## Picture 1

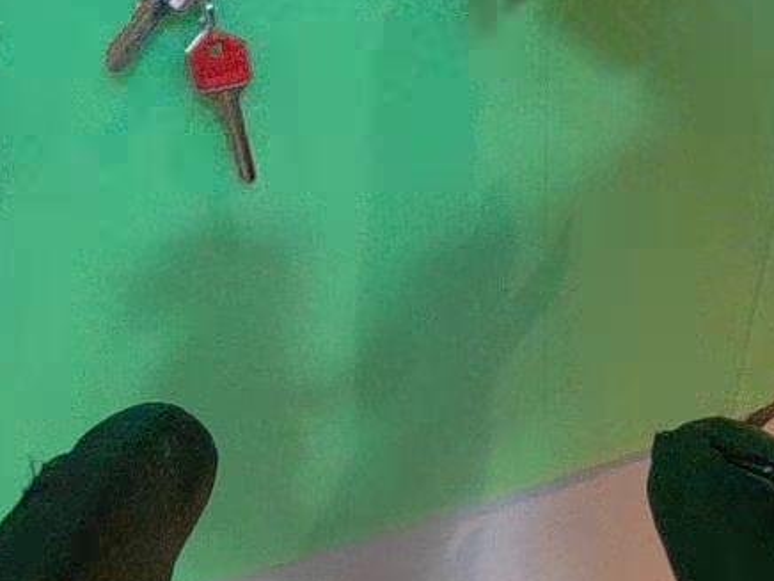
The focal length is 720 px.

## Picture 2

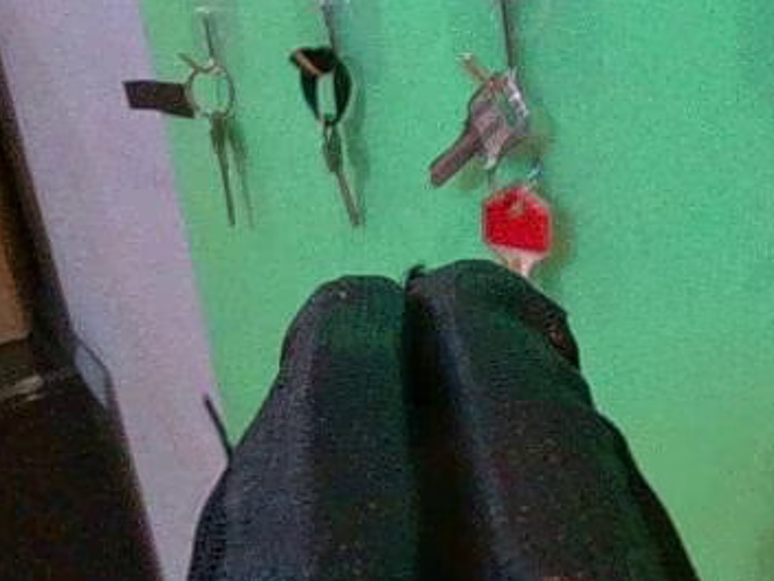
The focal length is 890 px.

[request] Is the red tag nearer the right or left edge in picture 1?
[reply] Left.
